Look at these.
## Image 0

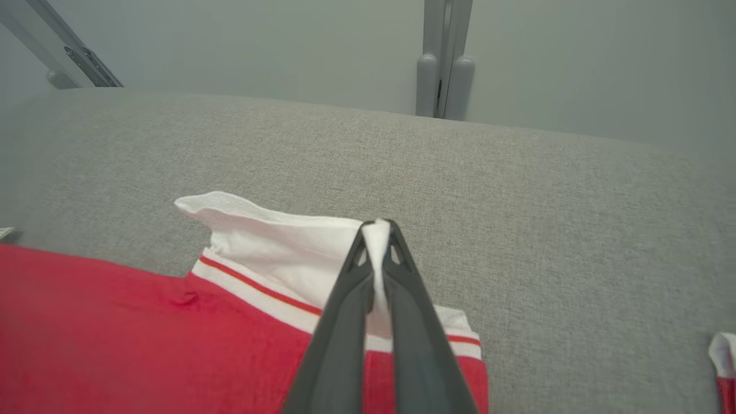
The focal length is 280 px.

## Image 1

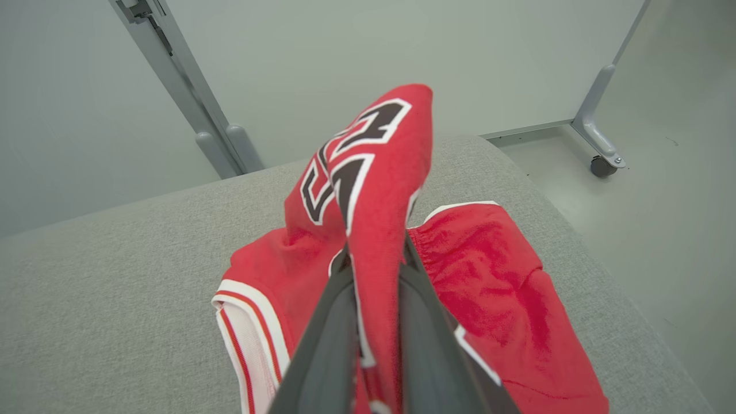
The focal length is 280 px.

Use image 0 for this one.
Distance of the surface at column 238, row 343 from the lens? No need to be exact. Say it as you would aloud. sixteen centimetres
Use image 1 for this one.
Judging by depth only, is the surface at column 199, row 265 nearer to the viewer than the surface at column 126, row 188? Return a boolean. true
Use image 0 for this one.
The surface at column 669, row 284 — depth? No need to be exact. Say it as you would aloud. sixteen centimetres
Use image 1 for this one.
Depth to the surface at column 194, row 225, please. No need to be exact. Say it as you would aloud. thirty-one centimetres
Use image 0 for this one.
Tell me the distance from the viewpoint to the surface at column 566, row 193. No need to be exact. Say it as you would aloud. twenty centimetres
